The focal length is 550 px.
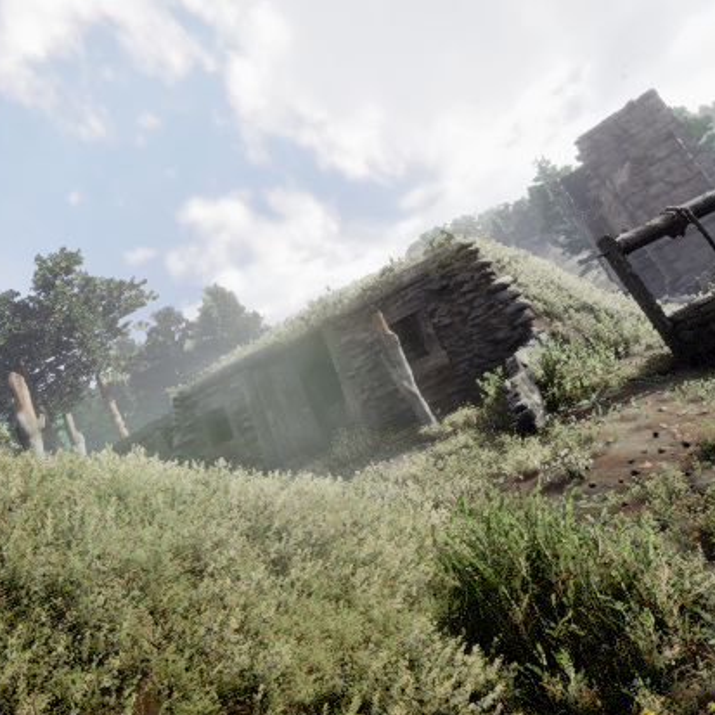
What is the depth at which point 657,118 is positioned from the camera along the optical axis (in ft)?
98.3

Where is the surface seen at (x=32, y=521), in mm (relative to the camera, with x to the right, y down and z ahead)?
(-1292, 652, 2070)

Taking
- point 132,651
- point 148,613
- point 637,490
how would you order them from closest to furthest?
point 132,651, point 148,613, point 637,490

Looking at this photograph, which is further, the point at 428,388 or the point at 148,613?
the point at 428,388

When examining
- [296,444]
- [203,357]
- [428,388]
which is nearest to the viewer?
[428,388]

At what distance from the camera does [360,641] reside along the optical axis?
8.82 ft

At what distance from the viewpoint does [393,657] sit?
2.60 m

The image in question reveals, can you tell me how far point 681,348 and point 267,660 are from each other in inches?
273

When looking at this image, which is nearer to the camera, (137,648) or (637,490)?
(137,648)

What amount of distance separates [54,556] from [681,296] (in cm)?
2176

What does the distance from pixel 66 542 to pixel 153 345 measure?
5100cm

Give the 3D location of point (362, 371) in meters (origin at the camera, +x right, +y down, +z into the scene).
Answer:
(0.03, 0.28, 11.70)

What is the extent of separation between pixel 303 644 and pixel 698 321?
659 centimetres

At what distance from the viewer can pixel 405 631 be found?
2.93 m

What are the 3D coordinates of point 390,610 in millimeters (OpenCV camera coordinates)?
(144, 1284, 2937)

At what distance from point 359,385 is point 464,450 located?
4563 mm

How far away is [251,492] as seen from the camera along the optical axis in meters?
3.48

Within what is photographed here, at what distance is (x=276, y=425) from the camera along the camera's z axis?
1305 centimetres

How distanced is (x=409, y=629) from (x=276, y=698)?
3.38ft

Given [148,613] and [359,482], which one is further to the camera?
[359,482]

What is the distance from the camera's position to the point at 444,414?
9709mm

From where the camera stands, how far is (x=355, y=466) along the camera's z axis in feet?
30.4

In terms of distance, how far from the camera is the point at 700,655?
2.95 meters
